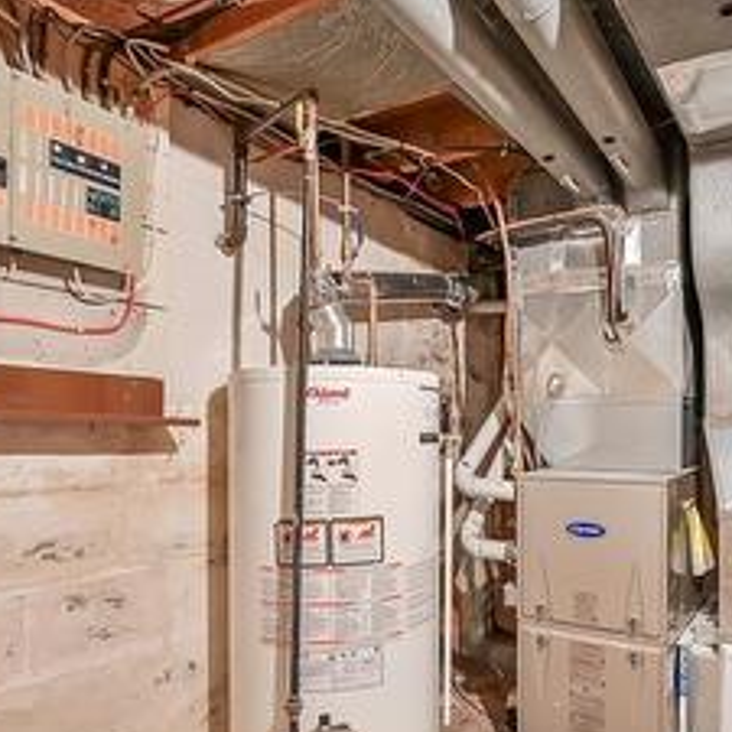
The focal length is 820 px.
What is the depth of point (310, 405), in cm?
180.4
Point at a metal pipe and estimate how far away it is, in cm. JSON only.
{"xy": [300, 444], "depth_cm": 175.8}
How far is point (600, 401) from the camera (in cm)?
233.4
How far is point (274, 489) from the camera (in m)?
1.837
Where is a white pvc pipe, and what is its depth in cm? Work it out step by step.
Location: (450, 580)
Edge pixels: (447, 727), (450, 453)
Size in the image = sqrt((450 - 447)^2 + (727 - 453)^2) = 274 px
Actual size ≈ 75.6 cm
Depth = focal length * actual size / size in the image = 820 * 75.6 / 274 = 226.2 cm
